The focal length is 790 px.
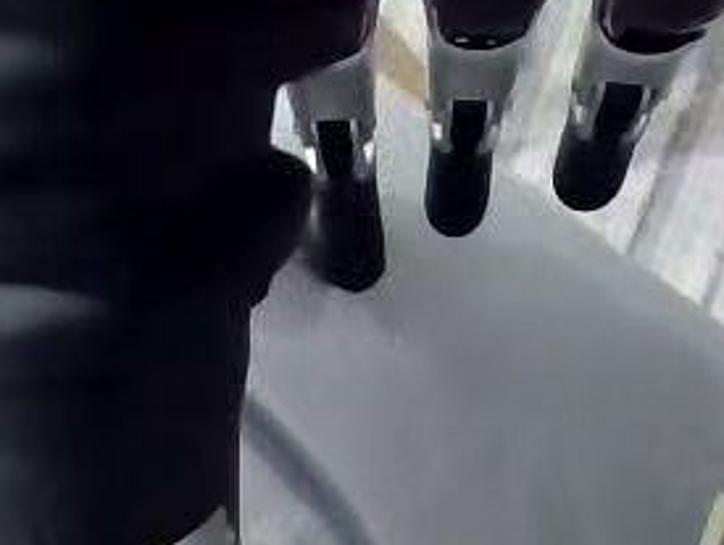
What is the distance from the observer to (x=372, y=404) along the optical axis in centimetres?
21.5

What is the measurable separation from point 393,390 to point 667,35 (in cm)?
12.4

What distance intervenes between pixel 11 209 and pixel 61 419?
0.049 feet

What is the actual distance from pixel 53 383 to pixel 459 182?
0.125m

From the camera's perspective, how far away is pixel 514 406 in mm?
252

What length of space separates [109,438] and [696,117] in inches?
26.27

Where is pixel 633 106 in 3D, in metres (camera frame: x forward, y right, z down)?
(0.148, 0.048, -0.029)

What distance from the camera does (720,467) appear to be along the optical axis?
1.125 feet

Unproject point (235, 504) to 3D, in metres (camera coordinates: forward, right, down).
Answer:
(0.071, -0.012, 0.021)

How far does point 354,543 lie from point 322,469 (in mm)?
23

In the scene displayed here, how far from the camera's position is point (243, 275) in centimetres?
6.1

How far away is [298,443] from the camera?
200 mm

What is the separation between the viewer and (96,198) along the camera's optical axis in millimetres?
51

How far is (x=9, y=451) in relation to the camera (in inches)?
2.16

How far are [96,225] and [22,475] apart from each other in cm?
1.9

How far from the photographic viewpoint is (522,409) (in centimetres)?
25.5

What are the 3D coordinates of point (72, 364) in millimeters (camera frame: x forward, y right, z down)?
(54, -20, 6)

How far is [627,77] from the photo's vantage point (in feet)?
0.452
